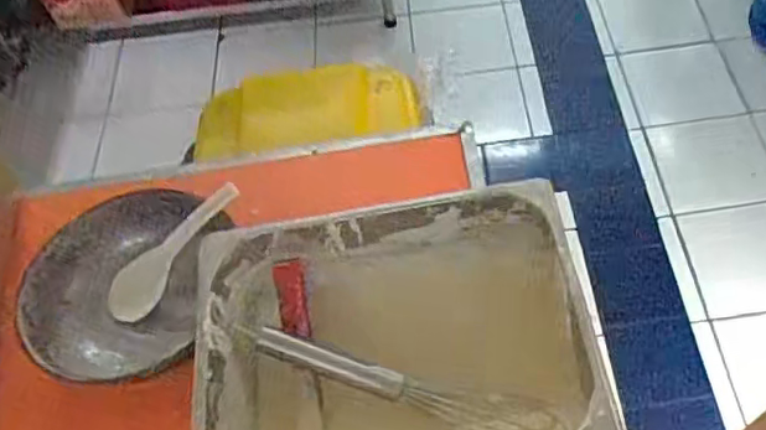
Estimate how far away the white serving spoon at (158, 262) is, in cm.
78.2
